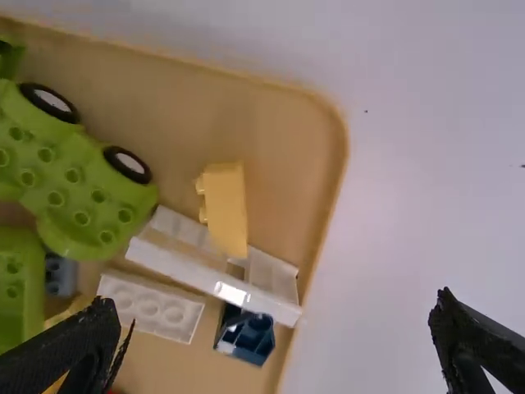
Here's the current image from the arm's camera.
the yellow block at 224,207 width: 26 mm
the white brick or the yellow block at 224,207 farther away: the white brick
the yellow block at 224,207 longest dimension: 50 mm
the yellow block at 224,207 ↔ the white brick at 151,306 distance: 89 mm
